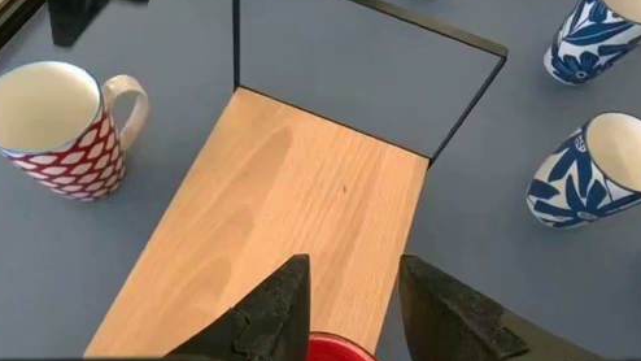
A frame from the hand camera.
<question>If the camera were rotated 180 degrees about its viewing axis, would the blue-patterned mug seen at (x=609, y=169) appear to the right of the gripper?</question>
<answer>no</answer>
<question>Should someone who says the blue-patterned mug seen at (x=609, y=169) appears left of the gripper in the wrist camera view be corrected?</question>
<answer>yes</answer>
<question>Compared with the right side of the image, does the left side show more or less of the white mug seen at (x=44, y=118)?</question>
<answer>more</answer>
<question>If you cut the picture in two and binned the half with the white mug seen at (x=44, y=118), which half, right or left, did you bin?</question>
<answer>left</answer>
